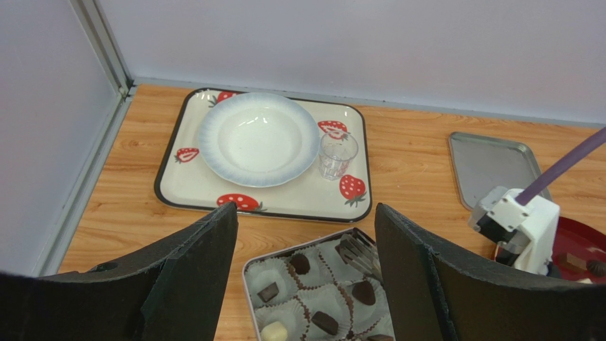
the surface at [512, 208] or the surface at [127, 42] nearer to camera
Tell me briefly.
The surface at [512, 208].
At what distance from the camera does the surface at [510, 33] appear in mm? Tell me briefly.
564 mm from the camera.
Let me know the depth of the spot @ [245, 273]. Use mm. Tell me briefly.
About 422 mm.
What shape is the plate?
The plate is round.
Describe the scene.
A wooden table stands against a pale wall, with a strawberry-patterned tray holding a plate and a clear cup. A patterned tray near the gripper holds a fork and several small brown and cream pieces. On the right are a plain grey tray, a white device with a purple rod, and part of a dark red container.
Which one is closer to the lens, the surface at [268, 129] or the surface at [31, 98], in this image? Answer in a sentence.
The surface at [31, 98] is closest.
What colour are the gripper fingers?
The gripper fingers are black.
